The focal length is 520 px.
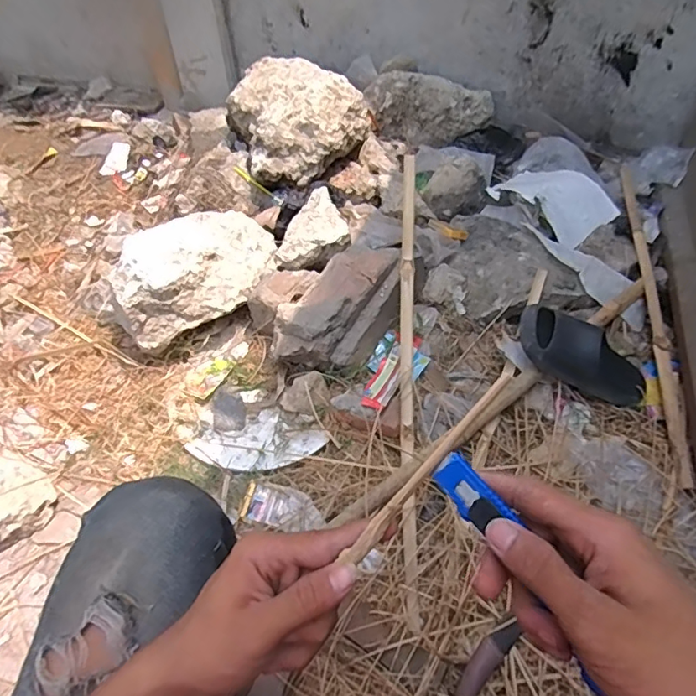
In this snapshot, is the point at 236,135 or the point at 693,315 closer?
the point at 693,315

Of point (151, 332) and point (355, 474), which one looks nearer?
point (355, 474)

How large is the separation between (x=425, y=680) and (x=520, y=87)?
54.73 inches

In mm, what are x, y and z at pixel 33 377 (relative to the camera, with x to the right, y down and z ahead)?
(-657, 62, 1087)

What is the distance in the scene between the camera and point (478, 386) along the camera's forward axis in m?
1.031

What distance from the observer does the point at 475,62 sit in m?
1.392

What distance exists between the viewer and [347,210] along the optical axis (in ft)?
4.325

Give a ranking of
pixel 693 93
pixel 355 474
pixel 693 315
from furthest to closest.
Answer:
pixel 693 93, pixel 693 315, pixel 355 474

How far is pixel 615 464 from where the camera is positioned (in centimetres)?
89.2

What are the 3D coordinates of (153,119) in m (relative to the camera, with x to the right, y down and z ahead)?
(-0.625, -0.735, 1.673)

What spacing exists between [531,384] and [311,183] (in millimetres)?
705

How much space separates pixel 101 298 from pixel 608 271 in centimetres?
111.5

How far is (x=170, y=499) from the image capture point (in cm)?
38.7

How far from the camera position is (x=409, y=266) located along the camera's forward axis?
1.040 m

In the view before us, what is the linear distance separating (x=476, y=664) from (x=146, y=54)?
1851 mm

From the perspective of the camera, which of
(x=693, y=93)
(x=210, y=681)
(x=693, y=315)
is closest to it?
(x=210, y=681)

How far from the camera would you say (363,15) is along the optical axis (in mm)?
1405

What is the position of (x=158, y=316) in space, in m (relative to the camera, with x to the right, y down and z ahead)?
(-0.371, -0.061, 1.015)

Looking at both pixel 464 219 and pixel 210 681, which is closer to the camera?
pixel 210 681

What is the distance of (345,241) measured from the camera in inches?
44.18

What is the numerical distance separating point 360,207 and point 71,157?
94.6cm

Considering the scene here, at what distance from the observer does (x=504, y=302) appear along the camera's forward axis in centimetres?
110.1

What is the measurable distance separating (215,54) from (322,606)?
1.677 m
